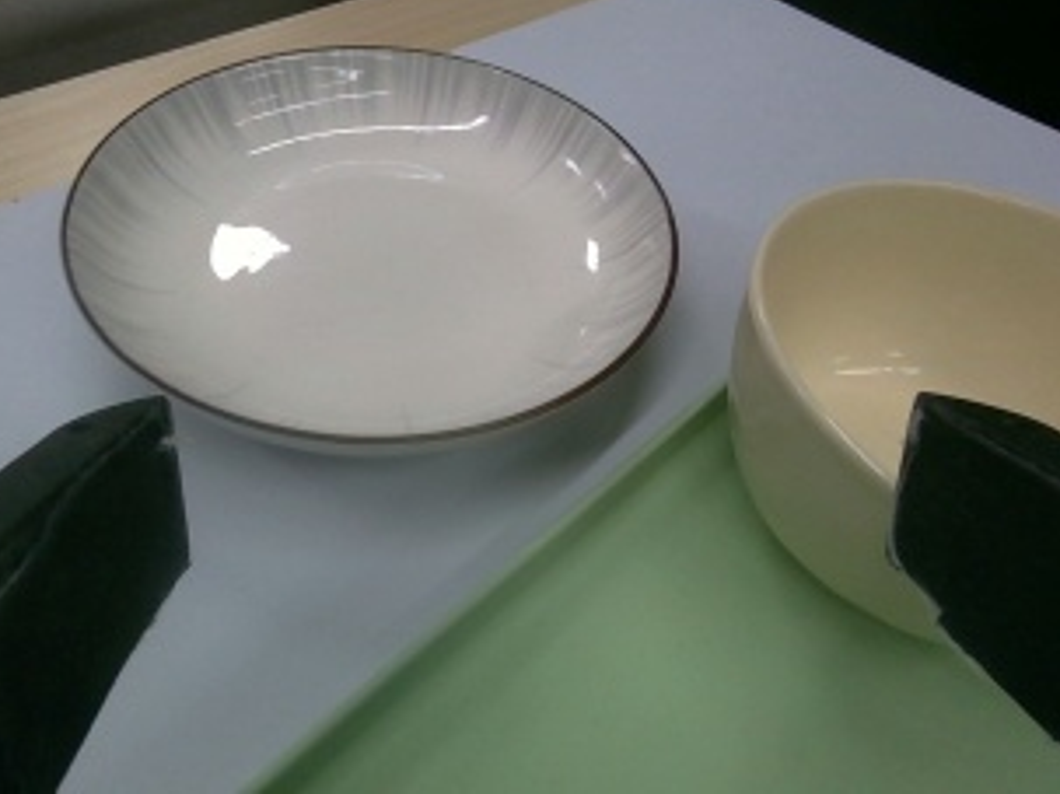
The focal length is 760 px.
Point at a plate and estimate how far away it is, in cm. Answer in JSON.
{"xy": [369, 232], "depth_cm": 25.9}
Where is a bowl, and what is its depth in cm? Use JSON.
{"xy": [981, 358], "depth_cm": 21.3}
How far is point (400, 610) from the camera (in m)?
0.182
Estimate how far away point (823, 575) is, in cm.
16.8
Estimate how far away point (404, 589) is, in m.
0.185
